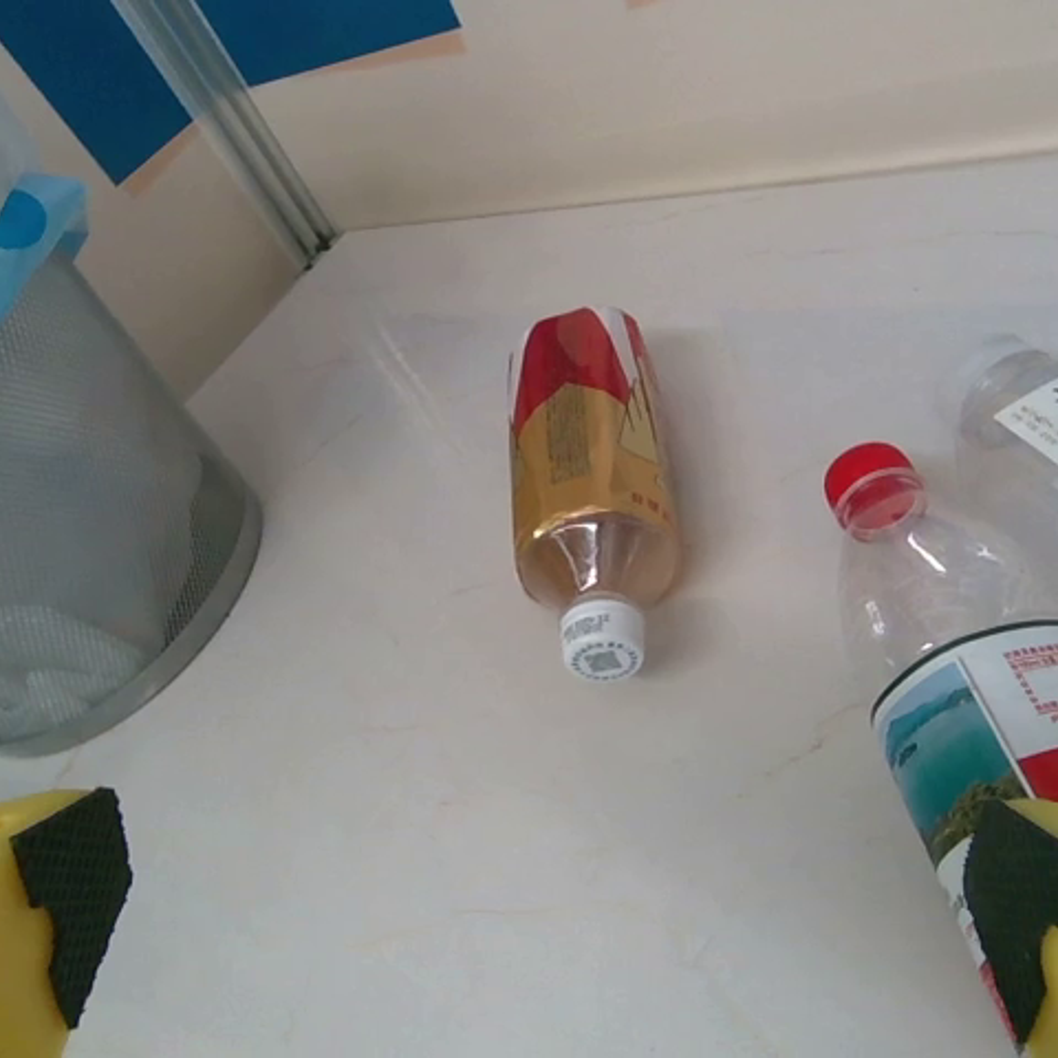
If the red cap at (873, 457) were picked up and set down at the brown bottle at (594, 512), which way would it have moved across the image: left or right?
Left.

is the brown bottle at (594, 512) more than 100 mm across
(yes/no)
No.

